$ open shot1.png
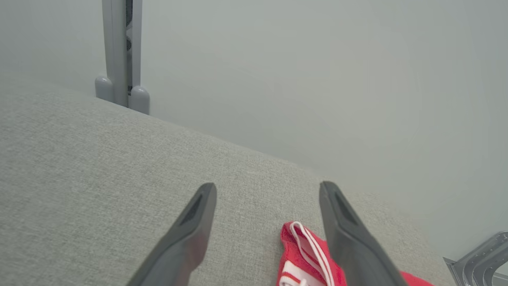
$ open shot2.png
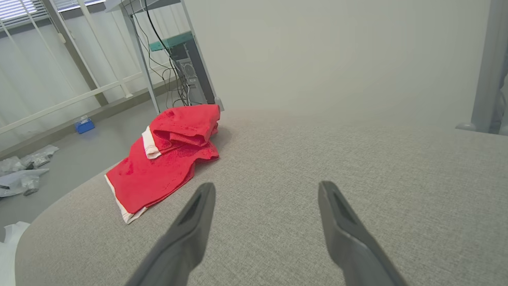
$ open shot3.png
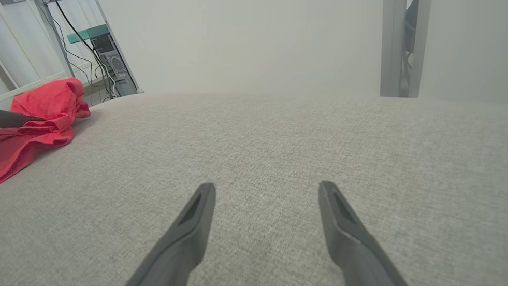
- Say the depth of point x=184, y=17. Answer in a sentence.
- The depth is 740 millimeters.
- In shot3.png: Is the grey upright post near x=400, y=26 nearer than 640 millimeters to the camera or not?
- Yes
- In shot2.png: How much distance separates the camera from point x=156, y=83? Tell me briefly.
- Roughly 2134 millimeters.
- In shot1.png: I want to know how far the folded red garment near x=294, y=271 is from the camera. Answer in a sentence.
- I'd estimate 177 millimeters.
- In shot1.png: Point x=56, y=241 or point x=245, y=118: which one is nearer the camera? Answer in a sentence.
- Point x=56, y=241 is nearer the lens.
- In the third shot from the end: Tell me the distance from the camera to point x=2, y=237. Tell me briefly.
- Maybe 146 millimeters.
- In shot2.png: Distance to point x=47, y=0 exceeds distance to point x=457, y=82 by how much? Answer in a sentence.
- It's 1215 millimeters farther away.
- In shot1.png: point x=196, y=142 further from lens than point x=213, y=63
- No
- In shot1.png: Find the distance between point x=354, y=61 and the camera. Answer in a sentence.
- Its depth is about 476 millimeters.
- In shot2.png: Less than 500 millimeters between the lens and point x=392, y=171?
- Yes
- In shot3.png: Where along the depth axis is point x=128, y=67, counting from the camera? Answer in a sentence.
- Its depth is about 1093 millimeters.
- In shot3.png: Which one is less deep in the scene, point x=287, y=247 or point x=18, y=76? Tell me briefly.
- Point x=287, y=247, by the look of it.
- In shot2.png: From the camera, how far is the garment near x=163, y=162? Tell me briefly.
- Approximately 384 millimeters.
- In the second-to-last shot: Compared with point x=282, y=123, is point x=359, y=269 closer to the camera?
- Yes
